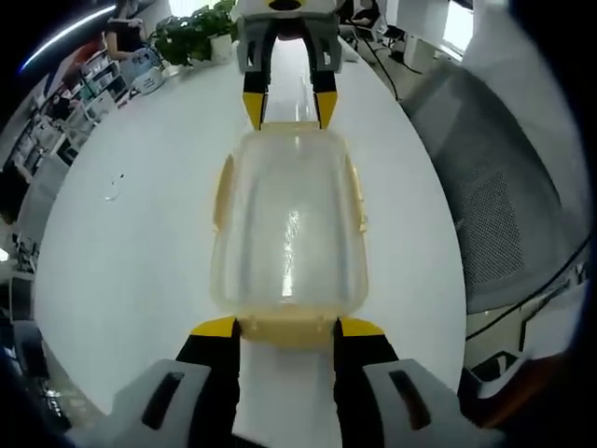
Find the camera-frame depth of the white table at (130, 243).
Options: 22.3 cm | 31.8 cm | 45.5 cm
22.3 cm
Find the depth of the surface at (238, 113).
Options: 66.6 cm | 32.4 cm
32.4 cm
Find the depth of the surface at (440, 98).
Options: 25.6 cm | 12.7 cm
25.6 cm
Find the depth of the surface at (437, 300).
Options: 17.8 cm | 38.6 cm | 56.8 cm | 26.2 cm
17.8 cm
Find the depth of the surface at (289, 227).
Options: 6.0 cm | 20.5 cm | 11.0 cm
20.5 cm
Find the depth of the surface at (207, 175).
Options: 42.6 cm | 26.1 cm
26.1 cm
